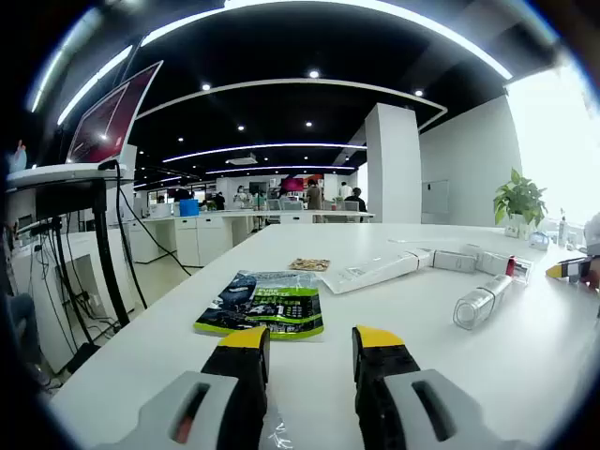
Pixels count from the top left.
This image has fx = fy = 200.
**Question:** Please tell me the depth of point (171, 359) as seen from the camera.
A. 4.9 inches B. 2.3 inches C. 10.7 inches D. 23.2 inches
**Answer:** A

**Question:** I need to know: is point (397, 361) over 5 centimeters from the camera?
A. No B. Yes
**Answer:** B

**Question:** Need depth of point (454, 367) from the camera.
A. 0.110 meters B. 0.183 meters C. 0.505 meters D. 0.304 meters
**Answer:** A

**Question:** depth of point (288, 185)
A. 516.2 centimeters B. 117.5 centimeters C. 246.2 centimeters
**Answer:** A

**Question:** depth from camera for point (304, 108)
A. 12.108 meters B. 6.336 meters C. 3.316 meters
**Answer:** C

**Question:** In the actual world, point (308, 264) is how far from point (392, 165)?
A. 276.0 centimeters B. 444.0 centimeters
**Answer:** A

